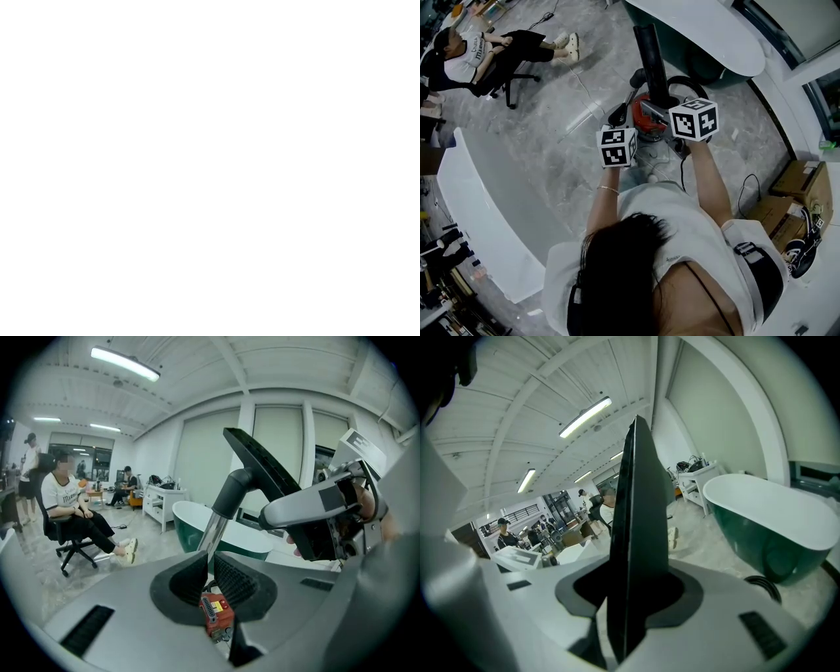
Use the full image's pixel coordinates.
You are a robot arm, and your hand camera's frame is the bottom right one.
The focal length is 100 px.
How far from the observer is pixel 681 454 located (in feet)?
7.43

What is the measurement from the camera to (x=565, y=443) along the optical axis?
6.916 ft

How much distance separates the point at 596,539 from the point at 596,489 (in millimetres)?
2776

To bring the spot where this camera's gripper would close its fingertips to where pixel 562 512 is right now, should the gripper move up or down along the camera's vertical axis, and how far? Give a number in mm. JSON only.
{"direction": "down", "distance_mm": 322}

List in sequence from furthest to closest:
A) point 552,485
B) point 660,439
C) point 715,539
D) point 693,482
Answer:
point 552,485 → point 660,439 → point 693,482 → point 715,539

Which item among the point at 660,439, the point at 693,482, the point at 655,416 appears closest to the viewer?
the point at 693,482

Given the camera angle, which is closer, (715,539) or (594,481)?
(715,539)

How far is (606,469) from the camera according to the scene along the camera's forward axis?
444.3cm

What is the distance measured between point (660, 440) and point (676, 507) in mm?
2612

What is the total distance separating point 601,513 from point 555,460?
2.76 metres

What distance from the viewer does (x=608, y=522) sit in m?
1.33

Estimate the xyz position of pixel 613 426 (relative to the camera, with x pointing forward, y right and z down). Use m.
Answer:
(2.503, -0.551, -2.408)

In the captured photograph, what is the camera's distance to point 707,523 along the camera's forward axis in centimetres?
130.7

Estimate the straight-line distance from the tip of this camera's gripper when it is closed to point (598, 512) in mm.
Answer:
1384

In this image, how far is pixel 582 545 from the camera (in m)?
1.45

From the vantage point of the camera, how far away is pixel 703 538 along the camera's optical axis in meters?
1.11

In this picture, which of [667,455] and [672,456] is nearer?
[672,456]

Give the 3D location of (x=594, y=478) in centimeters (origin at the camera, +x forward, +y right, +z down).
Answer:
(465.8, -181.5, -133.4)

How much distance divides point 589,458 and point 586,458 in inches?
7.48

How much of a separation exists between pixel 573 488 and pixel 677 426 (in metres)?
4.84

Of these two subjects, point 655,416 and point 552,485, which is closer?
point 655,416

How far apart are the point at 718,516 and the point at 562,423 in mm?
2928

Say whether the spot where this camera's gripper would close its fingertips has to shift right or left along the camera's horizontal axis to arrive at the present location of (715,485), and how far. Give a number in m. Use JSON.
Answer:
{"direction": "right", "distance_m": 0.961}

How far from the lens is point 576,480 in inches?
175.98

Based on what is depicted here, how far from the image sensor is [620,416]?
6.406ft

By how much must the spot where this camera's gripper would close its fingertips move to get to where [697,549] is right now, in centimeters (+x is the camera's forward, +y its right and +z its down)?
(91.4, 81.1, 48.6)

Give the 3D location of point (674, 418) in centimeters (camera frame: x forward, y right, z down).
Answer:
(165.4, 94.1, -191.9)
